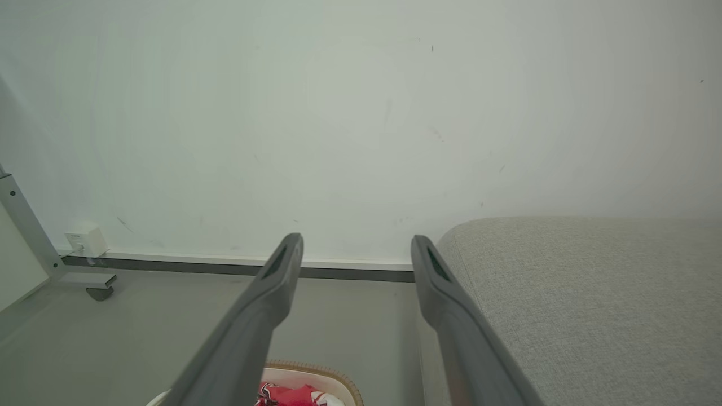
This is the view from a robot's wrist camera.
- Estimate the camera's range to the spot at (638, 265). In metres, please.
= 0.294
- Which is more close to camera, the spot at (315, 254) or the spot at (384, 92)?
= spot at (384, 92)
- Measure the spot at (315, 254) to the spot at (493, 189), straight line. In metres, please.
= 0.511
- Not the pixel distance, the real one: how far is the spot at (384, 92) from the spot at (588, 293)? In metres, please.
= 0.506
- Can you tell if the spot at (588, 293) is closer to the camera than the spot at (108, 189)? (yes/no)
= yes
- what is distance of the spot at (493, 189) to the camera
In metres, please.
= 0.666
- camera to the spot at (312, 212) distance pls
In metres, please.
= 0.747
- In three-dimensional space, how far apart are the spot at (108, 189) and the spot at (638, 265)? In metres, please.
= 1.157
